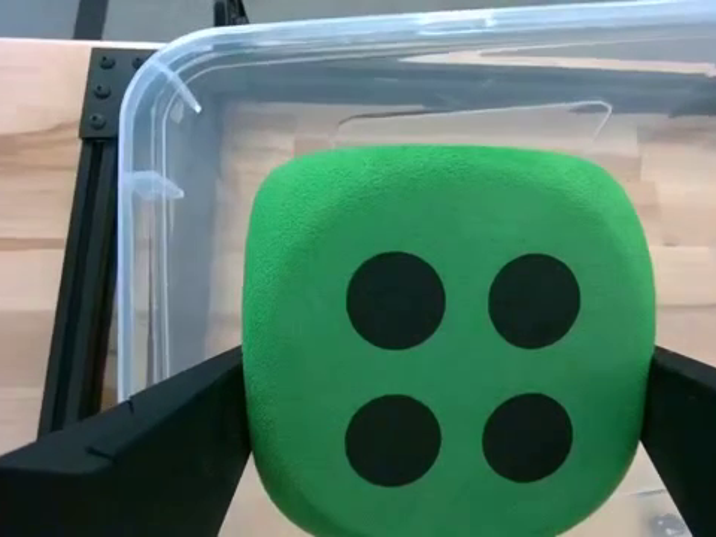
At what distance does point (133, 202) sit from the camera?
0.154m

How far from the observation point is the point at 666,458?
0.278 ft

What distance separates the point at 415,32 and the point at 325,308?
135 mm

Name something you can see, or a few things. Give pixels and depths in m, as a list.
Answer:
- bright green die [451, 379]: 0.082 m

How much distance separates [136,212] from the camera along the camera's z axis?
154 mm

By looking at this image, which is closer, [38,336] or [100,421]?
[100,421]

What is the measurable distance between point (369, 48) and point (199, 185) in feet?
0.570

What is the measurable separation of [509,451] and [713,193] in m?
0.315

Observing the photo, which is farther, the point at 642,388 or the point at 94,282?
the point at 94,282

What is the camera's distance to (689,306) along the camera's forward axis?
0.284 meters

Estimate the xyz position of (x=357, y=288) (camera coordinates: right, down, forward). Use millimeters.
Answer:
(0, 3, 81)

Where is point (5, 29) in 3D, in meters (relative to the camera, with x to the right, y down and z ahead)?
(-0.885, -0.605, 1.302)

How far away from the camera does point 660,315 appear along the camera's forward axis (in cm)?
28.4

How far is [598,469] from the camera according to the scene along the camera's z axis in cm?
8.3

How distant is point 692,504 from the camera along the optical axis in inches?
3.07

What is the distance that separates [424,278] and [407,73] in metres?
0.274

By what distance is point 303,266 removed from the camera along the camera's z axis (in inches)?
3.18

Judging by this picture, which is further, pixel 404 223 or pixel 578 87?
pixel 578 87
